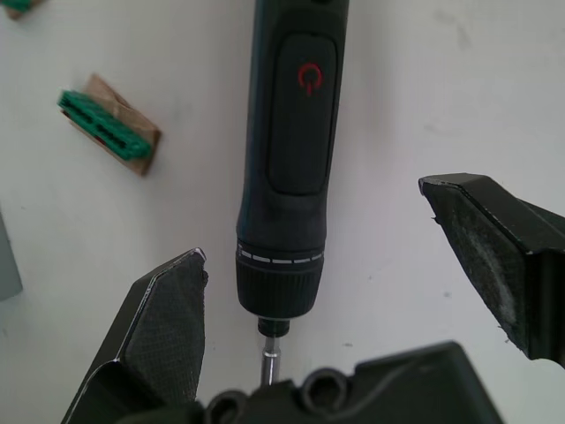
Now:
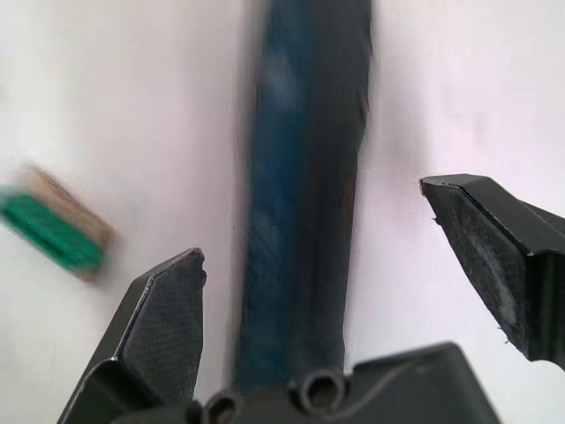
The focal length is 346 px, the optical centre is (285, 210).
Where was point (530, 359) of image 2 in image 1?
on the gripper
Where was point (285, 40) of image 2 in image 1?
out of view
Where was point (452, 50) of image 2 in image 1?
out of view
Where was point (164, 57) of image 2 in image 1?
out of view
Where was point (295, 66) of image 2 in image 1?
out of view
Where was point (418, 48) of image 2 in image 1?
out of view
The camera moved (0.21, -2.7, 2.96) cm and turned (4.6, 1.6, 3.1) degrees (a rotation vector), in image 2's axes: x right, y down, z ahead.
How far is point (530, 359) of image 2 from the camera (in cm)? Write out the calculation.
Match in image 1: it moves with the camera, so can't triangulate
Depth ≈ 6.3 cm
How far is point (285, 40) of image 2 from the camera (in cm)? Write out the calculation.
Match in image 1: out of view, so can't triangulate
Depth ≈ 8.7 cm
